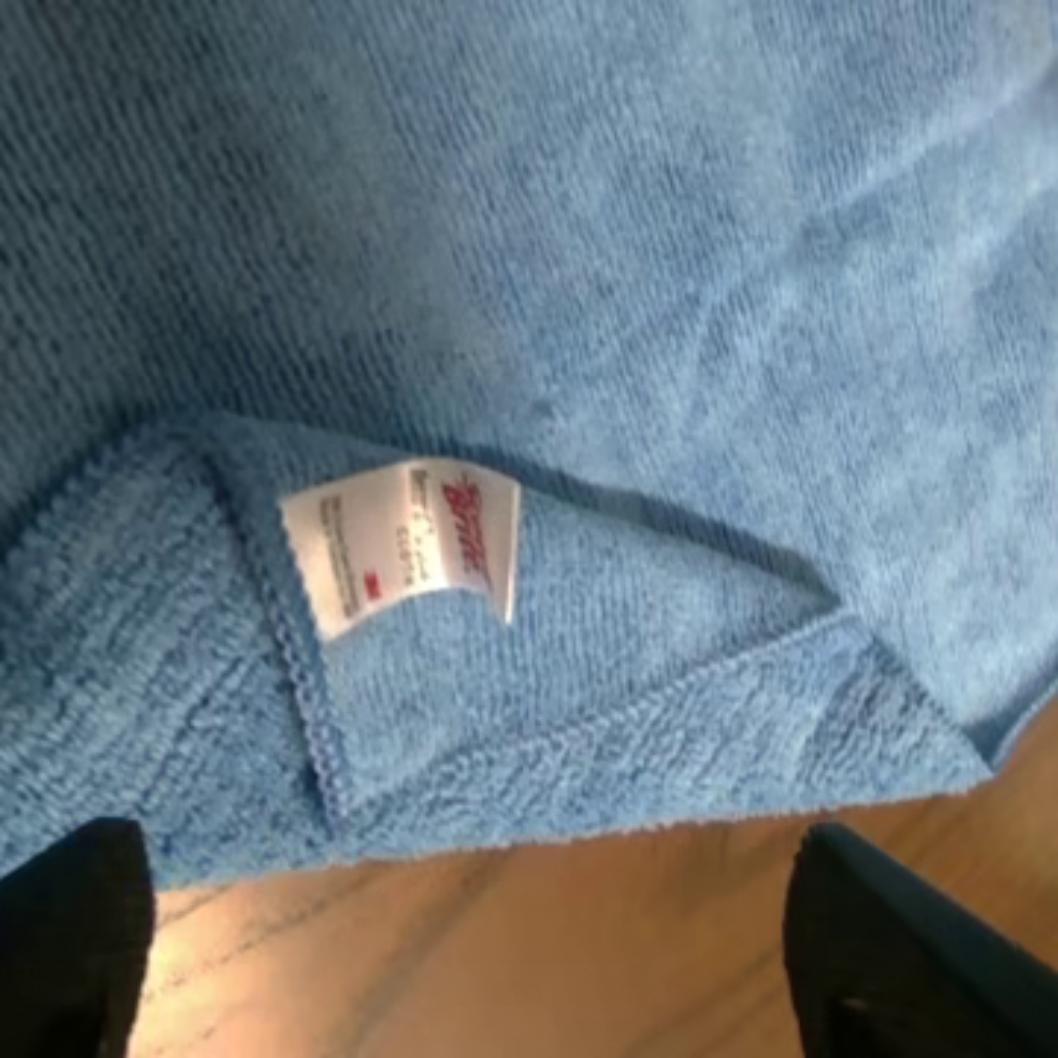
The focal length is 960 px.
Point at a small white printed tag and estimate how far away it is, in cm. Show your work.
Position in the image: (404, 530)
Edge pixels: (297, 559), (516, 534)
Apparent size = √((516 − 297)² + (559 − 534)²) = 220 px
True size ≈ 3.0 cm
Distance from the camera = focal length × true size / apparent size = 960 × 3.0 / 220 = 13.1 cm
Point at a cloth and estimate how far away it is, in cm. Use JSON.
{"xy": [95, 265], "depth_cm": 11.8}
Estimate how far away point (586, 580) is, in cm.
15.5
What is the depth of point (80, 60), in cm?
11.2
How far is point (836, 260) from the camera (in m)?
0.187
